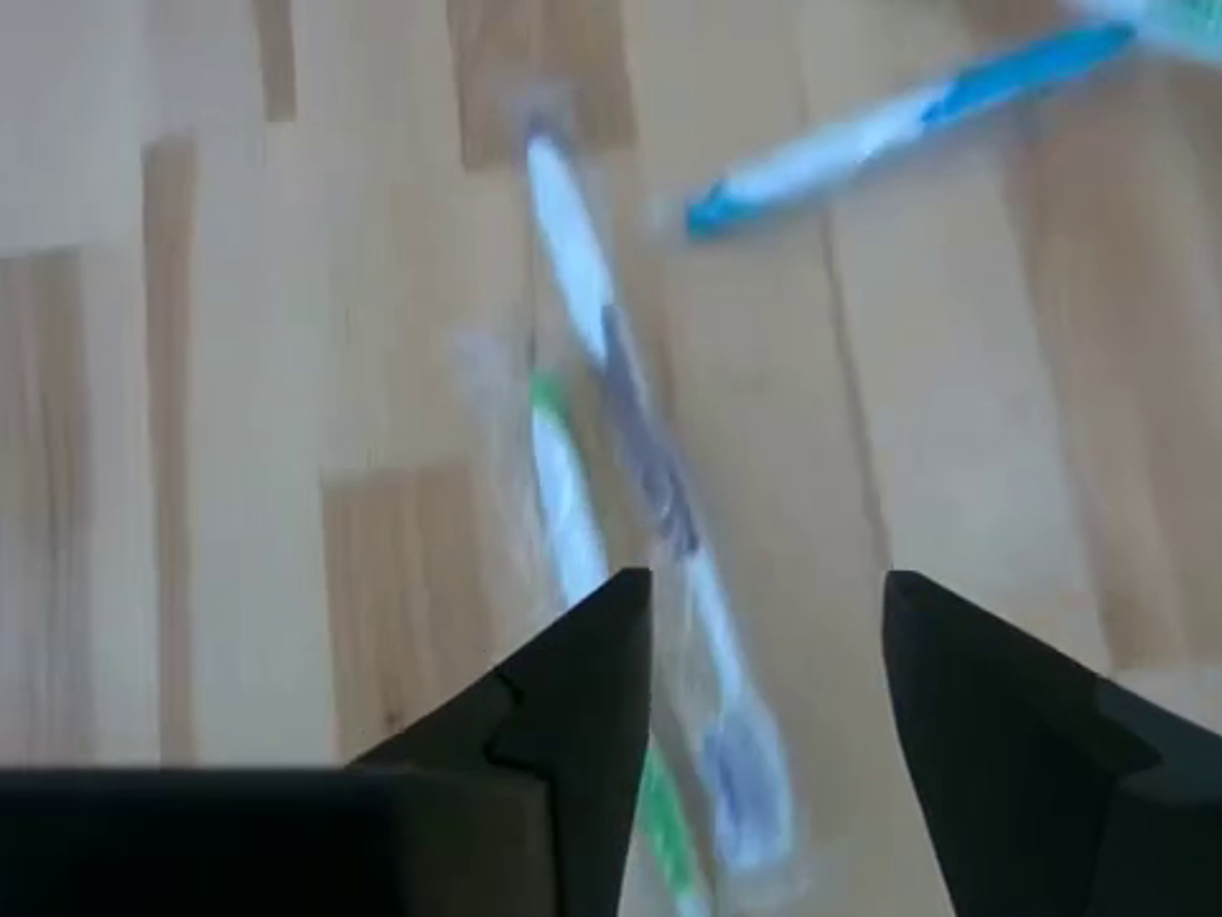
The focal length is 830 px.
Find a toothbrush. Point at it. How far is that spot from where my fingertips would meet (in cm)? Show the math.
Where the fingertips would meet: pixel (769, 603), depth ≈ 10.9 cm
Toothbrush: pixel (744, 773), depth ≈ 18.3 cm
Forward = object depth − fingertip depth = 18.3 − 10.9 = 7.4 cm
Right of the fingertips ≈ 0.2 cm
Down from the fingertips ≈ 5.0 cm
Straight-line distance = √(forward² + right² + down²) = √(7.4² + 0.2² + 5.0²) = 8.9 cm
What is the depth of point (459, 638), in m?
0.19
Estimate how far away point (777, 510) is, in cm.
19.3
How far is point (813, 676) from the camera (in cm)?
18.6
